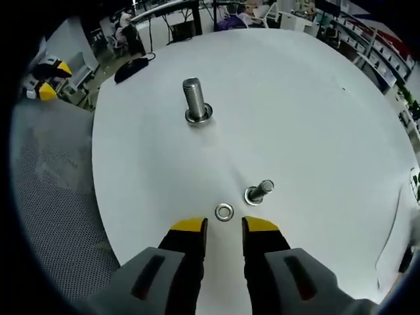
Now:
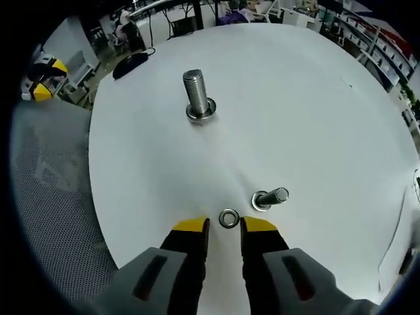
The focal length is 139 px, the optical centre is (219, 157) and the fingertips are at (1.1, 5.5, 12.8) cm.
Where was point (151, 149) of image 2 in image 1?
[153, 149]
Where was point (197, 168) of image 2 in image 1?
[195, 167]
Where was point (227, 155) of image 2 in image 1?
[222, 155]
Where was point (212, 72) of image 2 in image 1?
[209, 78]
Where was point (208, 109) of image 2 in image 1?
[205, 114]
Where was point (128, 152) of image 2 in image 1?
[130, 152]
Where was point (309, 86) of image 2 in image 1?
[302, 91]
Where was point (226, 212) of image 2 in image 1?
[221, 206]
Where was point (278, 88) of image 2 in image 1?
[271, 93]
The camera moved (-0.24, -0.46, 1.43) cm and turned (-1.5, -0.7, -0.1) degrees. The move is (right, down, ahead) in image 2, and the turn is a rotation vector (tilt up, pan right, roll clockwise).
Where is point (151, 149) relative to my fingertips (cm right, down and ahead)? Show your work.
Same point in image 1: (153, 149)
Lens distortion: small
Corrected for the turn = (153, 149) rotated by (1.5, 0.7, 0.1) degrees = (155, 145)
Disparity in x = 155 − 151 = 4 px, too small to triangulate
Depth ≈ 15.7 cm
Right of the camera ≈ -8.3 cm
Down from the camera ≈ -1.0 cm
Offset = (right, down, depth) − fingertips = (-8.3, -1.0, 15.7) − (1.1, 5.5, 12.8) = (-9.4, -6.5, 2.9) cm
Between the fingers? no
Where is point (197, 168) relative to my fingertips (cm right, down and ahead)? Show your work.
Same point in image 1: (195, 167)
Lens distortion: small
Corrected for the turn = (195, 167) rotated by (1.5, 0.7, 0.1) degrees = (197, 163)
Disparity in y = 163 − 168 = -5 px, too small to triangulate
Depth ≈ 14.4 cm
Right of the camera = (x − centre x) × depth / focal length = (197 − 219) × 14.4 / 139 = -2.3 cm
Down from the camera = (y − centre y) × depth / focal length = (168 − 157) × 14.4 / 139 = 1.1 cm
Offset = (right, down, depth) − fingertips = (-2.3, 1.1, 14.4) − (1.1, 5.5, 12.8) = (-3.4, -4.4, 1.6) cm
Between the fingers? no
